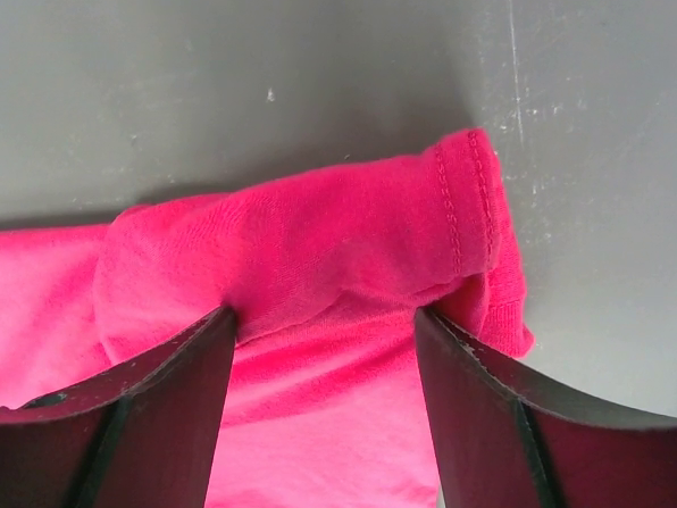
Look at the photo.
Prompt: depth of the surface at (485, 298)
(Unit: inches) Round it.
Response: 5 inches

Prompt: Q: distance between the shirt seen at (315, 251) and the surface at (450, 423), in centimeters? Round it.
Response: 6 centimeters

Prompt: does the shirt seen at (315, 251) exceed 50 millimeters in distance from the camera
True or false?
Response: True

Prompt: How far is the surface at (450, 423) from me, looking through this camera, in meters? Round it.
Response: 0.11 meters

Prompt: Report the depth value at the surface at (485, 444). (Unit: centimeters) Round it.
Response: 8 centimeters

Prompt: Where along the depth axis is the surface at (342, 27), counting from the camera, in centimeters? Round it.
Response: 11 centimeters

